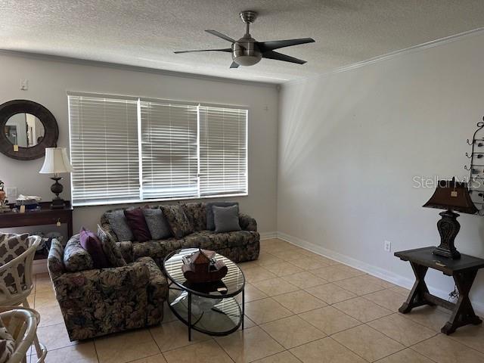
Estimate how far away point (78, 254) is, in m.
2.697
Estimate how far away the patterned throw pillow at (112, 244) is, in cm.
293.0
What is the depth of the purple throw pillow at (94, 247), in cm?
283.8
